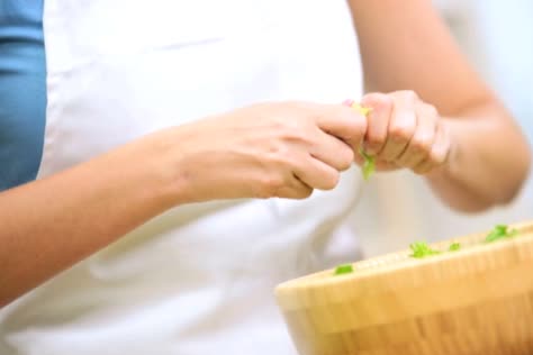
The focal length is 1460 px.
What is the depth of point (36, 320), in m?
0.97
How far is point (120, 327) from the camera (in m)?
0.97
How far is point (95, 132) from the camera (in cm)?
98.7
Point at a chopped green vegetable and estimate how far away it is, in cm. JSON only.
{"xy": [366, 156], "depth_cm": 93.0}
